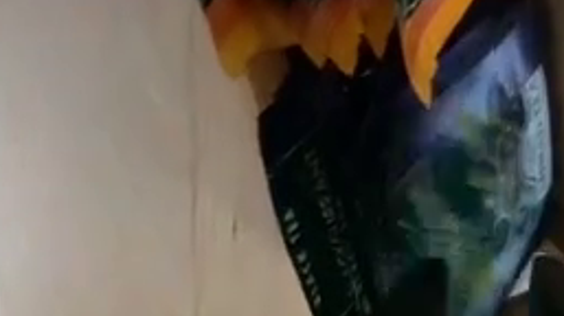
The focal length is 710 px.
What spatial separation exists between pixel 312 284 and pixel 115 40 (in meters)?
0.077

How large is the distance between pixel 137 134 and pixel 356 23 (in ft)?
0.294

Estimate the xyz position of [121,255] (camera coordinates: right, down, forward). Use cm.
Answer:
(-4.0, 2.5, 19.5)

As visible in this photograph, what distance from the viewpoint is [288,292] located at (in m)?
0.213

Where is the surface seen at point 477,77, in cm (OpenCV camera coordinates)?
(3.5, -1.5, 12.5)

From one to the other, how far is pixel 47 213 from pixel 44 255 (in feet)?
0.039

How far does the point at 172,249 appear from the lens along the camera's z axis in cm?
19.7

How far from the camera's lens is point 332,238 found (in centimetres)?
12.3

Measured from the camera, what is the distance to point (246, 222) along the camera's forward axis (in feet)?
0.653

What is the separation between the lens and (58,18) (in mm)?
166

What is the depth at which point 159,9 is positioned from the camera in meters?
0.169

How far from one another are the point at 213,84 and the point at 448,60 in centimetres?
7.3

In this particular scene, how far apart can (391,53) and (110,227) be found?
106mm

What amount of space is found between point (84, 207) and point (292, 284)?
0.203 feet

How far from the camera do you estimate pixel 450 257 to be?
0.412ft

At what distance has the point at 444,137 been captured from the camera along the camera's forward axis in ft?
0.397

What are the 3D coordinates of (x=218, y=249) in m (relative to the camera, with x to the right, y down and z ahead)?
(-0.016, 0.025, 0.200)

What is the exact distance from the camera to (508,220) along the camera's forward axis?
0.438ft
